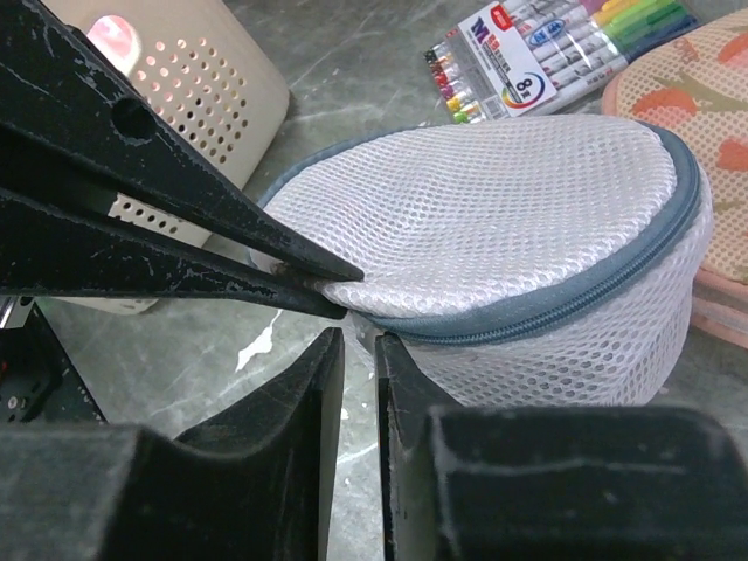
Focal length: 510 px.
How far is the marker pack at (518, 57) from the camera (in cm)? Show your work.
Physical span ≈ 14.3 cm
Endpoints: (430, 67), (667, 41)
Span in pixels = sqrt((667 - 430)^2 + (67 - 41)^2) = 238 px
Distance from the camera = focal length * physical span / span in pixels = 510 * 14.3 / 238 = 30.6 cm
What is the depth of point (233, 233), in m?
0.122
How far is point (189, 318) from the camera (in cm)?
38.3
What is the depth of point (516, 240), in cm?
15.6
